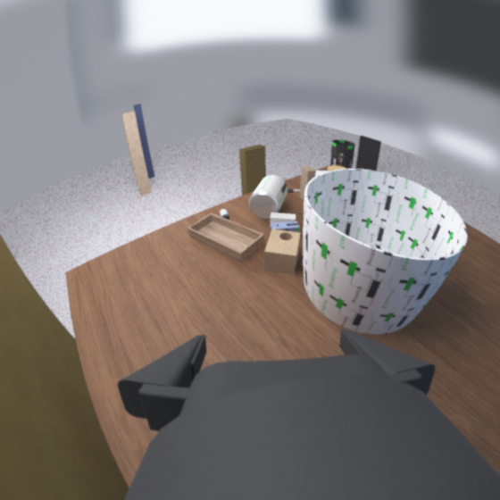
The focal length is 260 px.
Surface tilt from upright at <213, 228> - 89 deg
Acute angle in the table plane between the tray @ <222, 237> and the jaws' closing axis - 38 deg
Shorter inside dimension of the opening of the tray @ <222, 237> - 0.069m
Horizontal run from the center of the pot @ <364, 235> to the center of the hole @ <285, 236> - 0.165m
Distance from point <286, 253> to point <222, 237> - 0.173m
